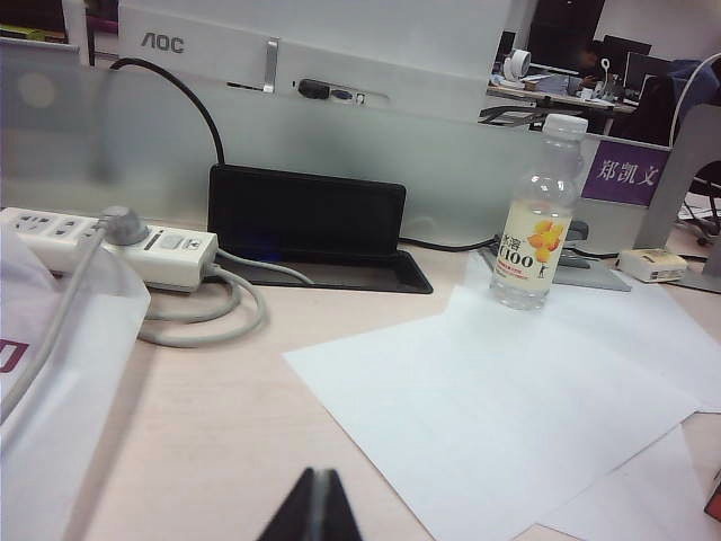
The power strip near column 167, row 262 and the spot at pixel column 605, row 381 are 16.1 inches apart.
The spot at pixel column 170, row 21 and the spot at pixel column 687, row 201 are 41.8 inches apart.
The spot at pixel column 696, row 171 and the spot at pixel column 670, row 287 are 6.6 inches apart.
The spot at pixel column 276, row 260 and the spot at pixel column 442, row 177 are 9.8 inches apart.
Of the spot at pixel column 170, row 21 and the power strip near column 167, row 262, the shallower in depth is the power strip near column 167, row 262.
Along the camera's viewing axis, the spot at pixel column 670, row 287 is 28.1 inches out.
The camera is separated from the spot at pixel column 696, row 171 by 28.4 inches.
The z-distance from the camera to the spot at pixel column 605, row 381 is 18.4 inches.
